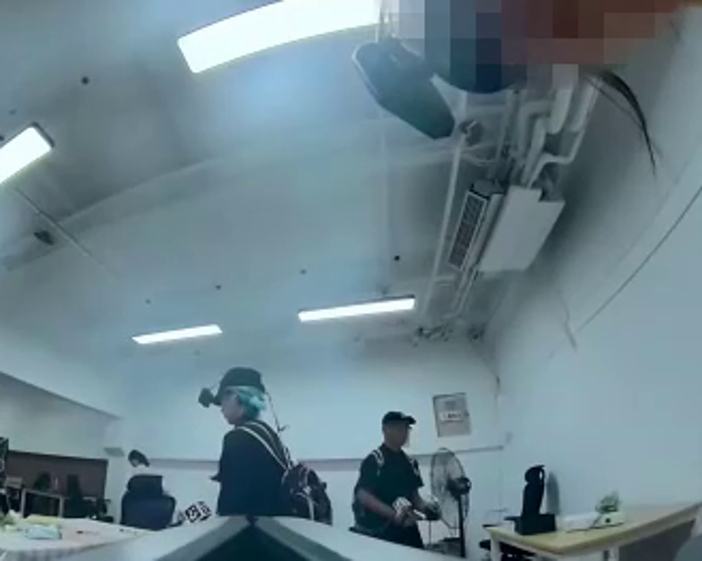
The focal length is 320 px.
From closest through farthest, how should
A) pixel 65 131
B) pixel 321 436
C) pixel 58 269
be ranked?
1. pixel 65 131
2. pixel 58 269
3. pixel 321 436

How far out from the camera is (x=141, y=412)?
14.055ft

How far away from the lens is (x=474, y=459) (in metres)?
3.934

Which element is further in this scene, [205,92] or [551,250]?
[551,250]

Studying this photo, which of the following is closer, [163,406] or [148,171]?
[148,171]

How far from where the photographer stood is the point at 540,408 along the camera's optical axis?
128.58 inches

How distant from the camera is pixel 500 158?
2.588m

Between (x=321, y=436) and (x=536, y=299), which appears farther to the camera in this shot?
(x=321, y=436)

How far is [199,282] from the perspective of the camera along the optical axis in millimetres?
3701

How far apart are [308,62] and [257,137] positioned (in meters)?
0.718

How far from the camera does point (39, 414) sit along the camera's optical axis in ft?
13.459

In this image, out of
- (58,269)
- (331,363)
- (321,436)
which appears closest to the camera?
(58,269)

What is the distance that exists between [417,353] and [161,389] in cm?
421.6

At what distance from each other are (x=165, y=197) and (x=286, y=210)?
1149 mm

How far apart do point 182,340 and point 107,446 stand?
2445 millimetres

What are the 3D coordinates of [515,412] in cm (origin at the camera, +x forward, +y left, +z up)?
(378.8, -212.9, -153.3)

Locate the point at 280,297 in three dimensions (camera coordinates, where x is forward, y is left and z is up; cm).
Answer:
(417.2, 91.2, -20.9)

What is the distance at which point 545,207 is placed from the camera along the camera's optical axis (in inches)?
100.11

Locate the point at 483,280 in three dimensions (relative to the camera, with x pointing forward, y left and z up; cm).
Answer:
(404.1, -161.5, 3.5)

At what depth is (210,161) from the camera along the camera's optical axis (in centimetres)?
246.1

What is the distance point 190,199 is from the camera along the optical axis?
8.617 feet

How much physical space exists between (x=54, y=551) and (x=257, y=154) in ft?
9.738

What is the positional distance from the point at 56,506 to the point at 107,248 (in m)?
4.872
